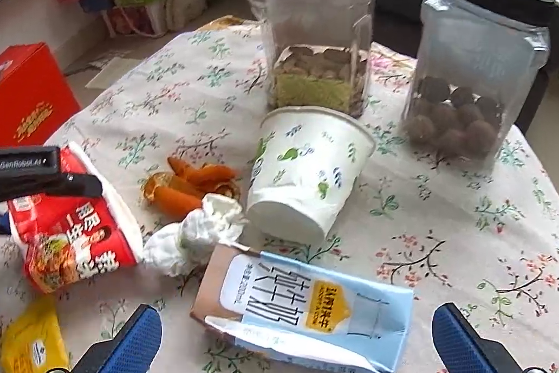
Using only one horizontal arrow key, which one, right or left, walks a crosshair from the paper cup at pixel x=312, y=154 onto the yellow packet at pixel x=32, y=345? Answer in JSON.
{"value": "left"}
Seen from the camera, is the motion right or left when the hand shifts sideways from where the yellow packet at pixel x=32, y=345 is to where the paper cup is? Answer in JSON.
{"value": "right"}
